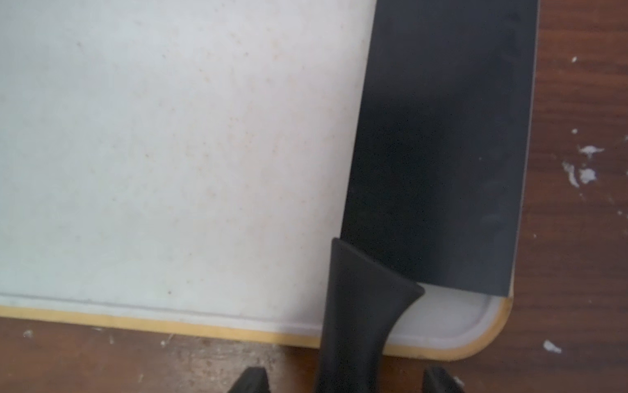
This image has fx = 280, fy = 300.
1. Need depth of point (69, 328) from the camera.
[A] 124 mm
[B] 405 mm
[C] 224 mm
[A]
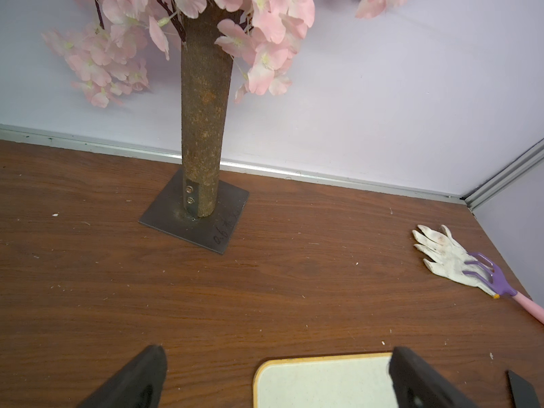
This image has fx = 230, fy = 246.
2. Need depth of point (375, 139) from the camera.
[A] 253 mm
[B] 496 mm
[B]
